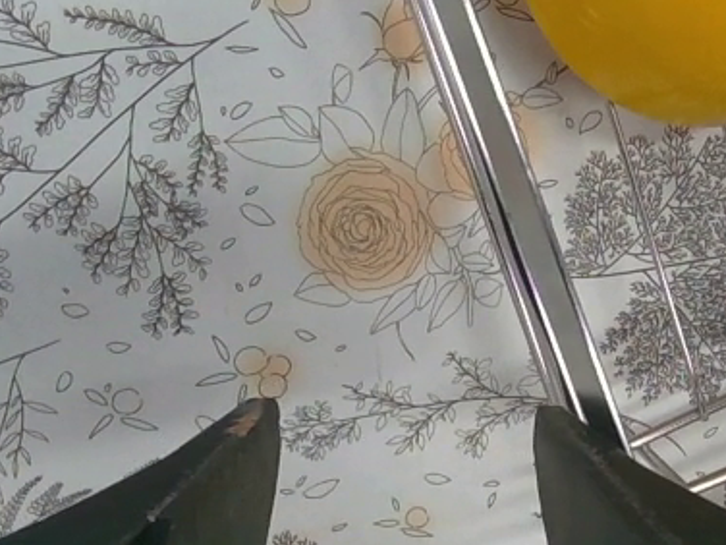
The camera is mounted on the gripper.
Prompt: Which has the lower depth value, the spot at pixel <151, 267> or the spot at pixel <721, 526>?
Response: spot at pixel <721, 526>

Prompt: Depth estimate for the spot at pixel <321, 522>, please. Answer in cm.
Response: 23.0

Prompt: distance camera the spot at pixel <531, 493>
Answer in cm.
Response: 23.7

